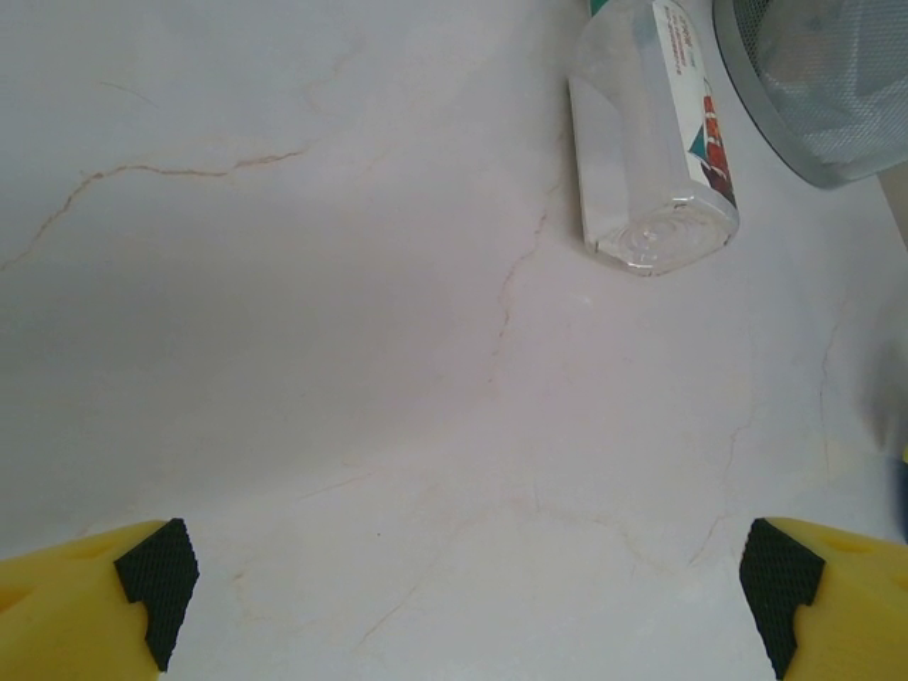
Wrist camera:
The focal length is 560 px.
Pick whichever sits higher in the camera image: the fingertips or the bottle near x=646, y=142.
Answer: the bottle near x=646, y=142
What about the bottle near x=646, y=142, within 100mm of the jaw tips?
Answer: nope
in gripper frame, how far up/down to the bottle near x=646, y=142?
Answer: up: 44mm
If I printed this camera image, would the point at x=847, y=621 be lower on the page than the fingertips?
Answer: yep
